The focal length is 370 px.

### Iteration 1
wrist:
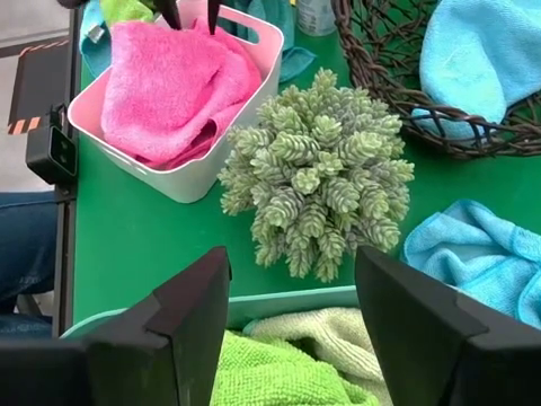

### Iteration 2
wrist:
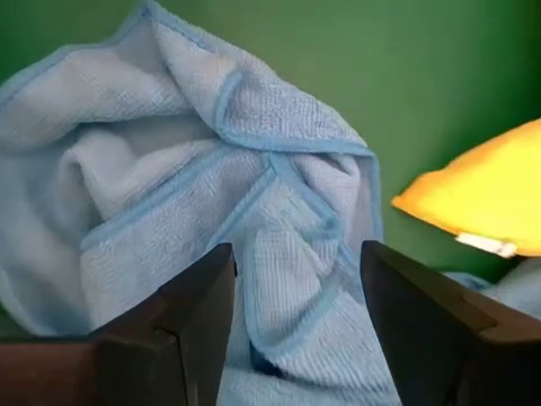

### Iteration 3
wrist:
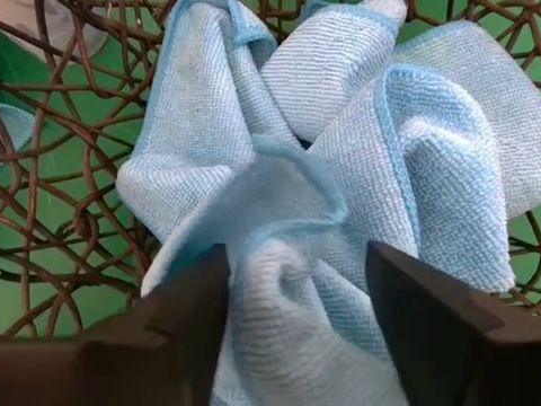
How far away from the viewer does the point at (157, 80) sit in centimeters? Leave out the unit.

18.3

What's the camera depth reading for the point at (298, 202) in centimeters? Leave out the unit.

12.2

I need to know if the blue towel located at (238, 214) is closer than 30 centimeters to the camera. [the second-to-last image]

Yep.

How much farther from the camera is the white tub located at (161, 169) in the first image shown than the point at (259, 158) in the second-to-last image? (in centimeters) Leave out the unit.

18.3

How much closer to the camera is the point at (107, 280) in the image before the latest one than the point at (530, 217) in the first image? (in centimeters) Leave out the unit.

21.6

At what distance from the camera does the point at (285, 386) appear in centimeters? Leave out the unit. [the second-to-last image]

14.9

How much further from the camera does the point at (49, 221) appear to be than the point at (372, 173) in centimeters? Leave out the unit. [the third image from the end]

28.6

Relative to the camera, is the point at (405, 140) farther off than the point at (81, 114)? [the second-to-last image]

Yep.

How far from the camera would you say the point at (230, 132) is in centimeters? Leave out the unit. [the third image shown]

16.4

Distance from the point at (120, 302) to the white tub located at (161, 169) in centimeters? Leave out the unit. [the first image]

13.2

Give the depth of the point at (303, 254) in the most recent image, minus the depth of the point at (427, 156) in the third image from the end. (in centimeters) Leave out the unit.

-27.3

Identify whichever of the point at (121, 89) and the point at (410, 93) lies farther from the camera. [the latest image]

point at (121, 89)

